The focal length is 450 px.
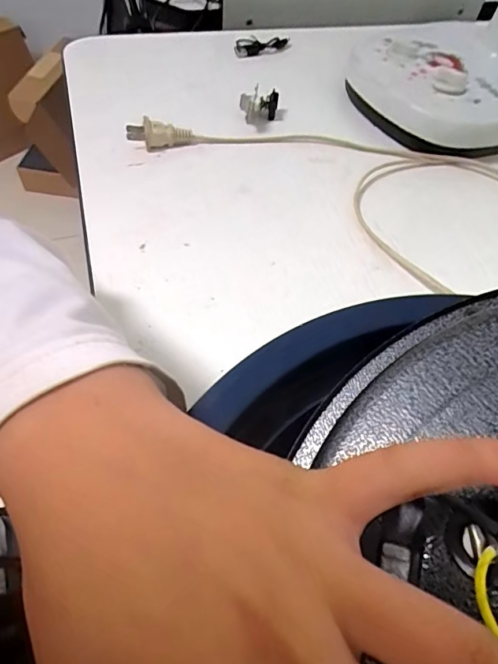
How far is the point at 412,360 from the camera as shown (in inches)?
6.77

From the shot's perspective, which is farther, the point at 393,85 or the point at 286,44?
the point at 286,44

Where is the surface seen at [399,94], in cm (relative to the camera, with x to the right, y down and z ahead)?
(13.9, -21.8, 41.6)

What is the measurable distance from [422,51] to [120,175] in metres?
0.32

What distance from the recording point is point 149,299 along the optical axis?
308 millimetres

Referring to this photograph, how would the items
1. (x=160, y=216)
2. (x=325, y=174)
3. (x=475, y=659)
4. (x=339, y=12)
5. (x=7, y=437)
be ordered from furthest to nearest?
(x=339, y=12), (x=325, y=174), (x=160, y=216), (x=7, y=437), (x=475, y=659)

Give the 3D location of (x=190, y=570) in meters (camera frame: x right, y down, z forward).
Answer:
(-0.013, 0.054, 0.102)

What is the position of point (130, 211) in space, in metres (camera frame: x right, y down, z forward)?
(-0.091, -0.093, 0.348)

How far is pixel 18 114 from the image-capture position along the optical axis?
1.22 meters

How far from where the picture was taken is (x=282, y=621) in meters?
0.10

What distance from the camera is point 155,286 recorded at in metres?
0.31

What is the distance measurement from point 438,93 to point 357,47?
0.342ft

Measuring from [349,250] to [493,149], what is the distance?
19.9 centimetres

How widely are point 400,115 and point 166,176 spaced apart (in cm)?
22.1

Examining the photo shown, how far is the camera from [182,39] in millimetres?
528

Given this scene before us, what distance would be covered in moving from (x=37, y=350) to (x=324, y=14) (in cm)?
72.2

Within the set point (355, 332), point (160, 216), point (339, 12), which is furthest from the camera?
point (339, 12)

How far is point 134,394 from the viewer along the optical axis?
5.37 inches

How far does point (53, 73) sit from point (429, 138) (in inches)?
41.76

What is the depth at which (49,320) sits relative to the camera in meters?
0.15

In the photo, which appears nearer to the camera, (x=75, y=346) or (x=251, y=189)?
(x=75, y=346)

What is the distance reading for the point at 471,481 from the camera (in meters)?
0.11

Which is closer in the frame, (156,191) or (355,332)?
(355,332)
